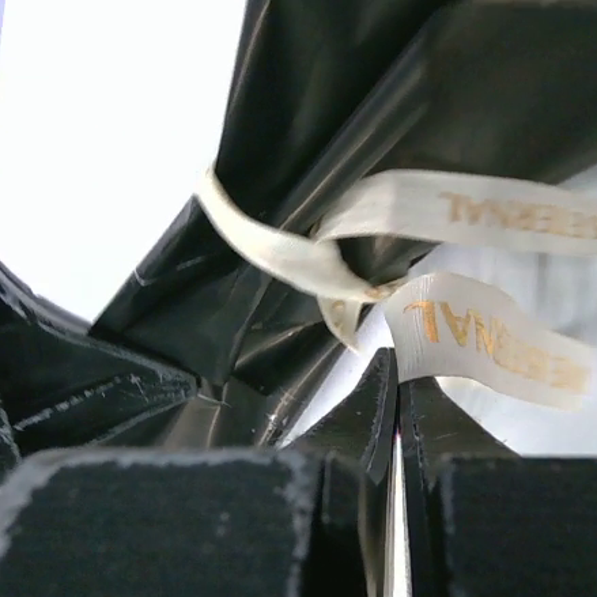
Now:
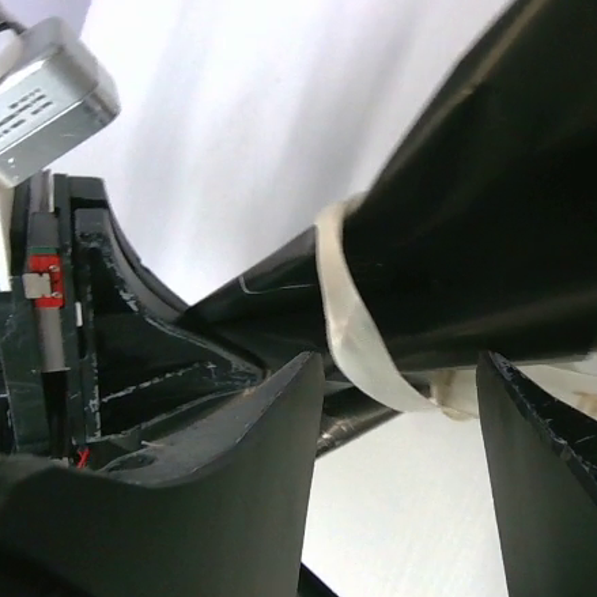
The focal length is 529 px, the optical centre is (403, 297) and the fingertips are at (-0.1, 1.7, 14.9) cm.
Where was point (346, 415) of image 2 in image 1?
[284, 386]
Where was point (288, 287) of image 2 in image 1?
[183, 266]
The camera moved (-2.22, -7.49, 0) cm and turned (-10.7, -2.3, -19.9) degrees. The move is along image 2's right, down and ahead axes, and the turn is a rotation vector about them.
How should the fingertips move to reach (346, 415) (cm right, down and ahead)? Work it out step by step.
Same point in image 1: (284, 386)
Lens distortion: small
Without the rotation = (284, 386) rotated by (10.7, 2.3, 19.9) degrees = (301, 247)
Shift in y = 247 - 415 = -168 px
Pixels from centre = 247 - 297 = -50 px
Depth = (focal length · move down - pixels from centre · move ahead) / shift = (529 · (-7.49) - (-50) · 0) / (-168) = (-3962.21 - 0) / (-168) = -3962.21 / (-168) = 23.6 cm
Right of the camera = (x - centre x) · depth / focal length = (346 - 403) · 23.6 / 529 = -2.5 cm
Down from the camera = (y - centre y) · depth / focal length = (415 - 297) · 23.6 / 529 = 5.3 cm
Offset = (right, down, depth) - fingertips = (-2.5, 5.3, 23.6) - (-0.1, 1.7, 14.9) = (-2.4, 3.6, 8.7) cm
Would closing now pinch that exact spot? no
